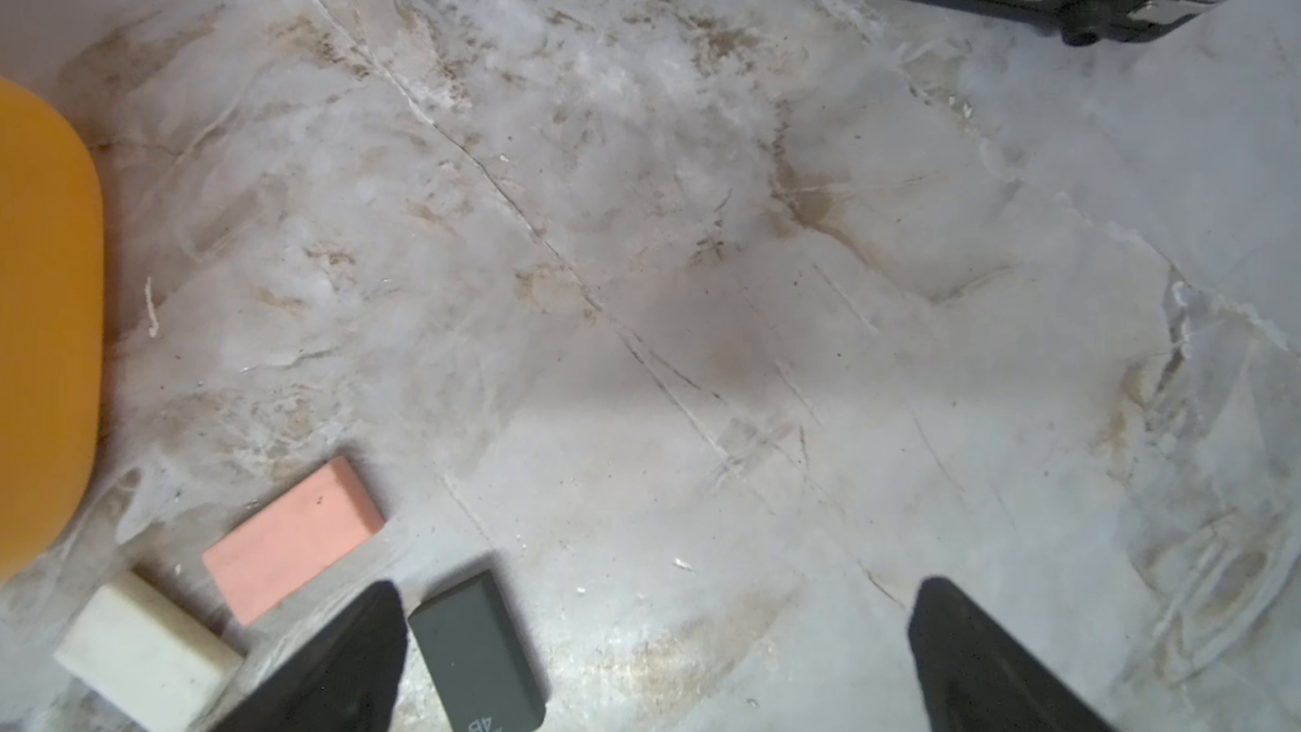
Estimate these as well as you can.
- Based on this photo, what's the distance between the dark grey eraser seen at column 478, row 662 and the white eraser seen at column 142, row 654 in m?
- It's about 0.096 meters.
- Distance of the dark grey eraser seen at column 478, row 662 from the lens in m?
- Roughly 0.165 meters from the viewpoint.
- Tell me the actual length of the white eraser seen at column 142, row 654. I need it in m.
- That's around 0.045 meters.
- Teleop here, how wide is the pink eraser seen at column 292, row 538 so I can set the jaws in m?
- roughly 0.024 meters
